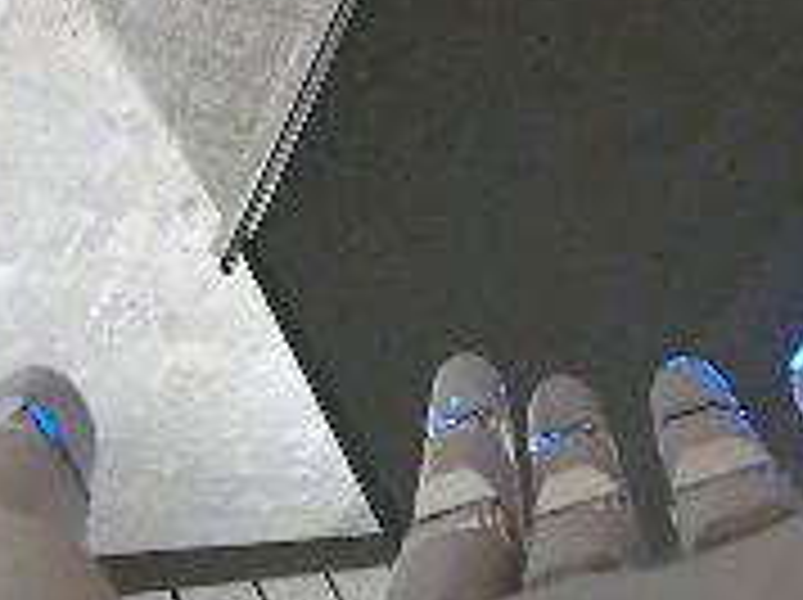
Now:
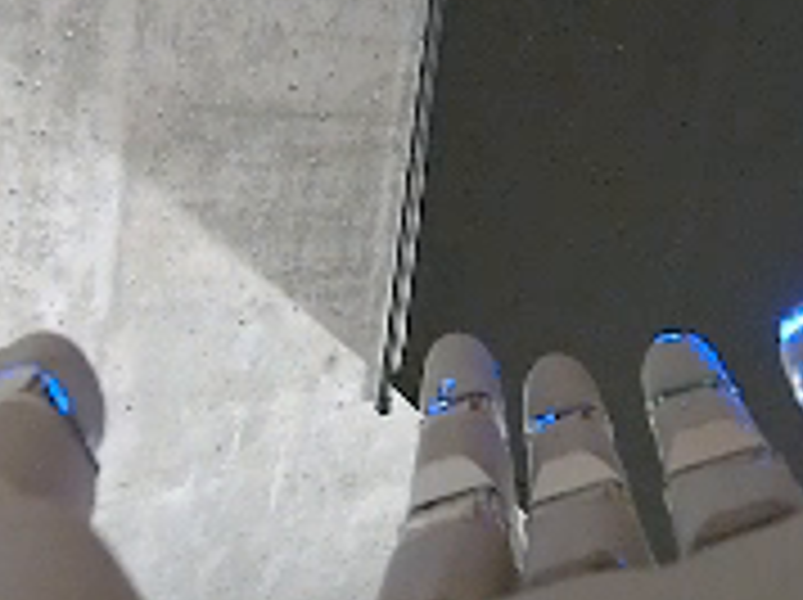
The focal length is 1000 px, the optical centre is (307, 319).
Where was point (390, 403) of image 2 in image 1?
[234, 265]
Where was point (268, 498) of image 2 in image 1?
[90, 310]
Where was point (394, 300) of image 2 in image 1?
[268, 169]
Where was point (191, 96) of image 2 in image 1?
out of view
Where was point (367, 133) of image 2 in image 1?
out of view
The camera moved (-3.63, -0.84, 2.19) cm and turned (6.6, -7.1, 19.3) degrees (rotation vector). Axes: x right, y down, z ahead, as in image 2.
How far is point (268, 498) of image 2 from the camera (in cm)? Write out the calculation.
Match in image 1: (90, 310)
Lens distortion: small, but non-square pixels can throw off triangulation
Depth ≈ 136.6 cm
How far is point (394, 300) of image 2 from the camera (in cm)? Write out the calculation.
Match in image 1: (268, 169)
Lens distortion: small, but non-square pixels can throw off triangulation
Depth ≈ 132.4 cm
